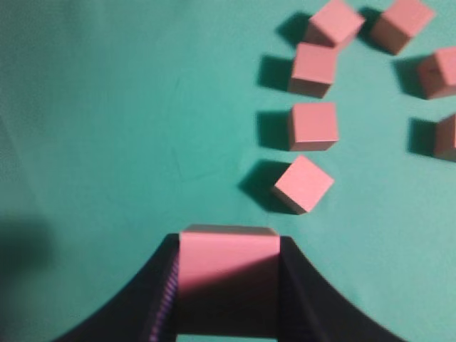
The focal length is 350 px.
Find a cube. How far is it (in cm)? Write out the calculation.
Pixel: (301, 187)
Endpoints: (287, 204), (317, 166)
Span in pixels = sqrt((317 - 287)^2 + (204 - 166)^2) = 48 px
Physical span ≈ 3.5 cm
Distance from the camera = focal length * physical span / span in pixels = 350 * 3.5 / 48 = 25.5 cm
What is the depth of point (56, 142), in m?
0.28
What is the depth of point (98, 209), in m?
0.26
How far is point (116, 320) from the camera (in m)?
0.07
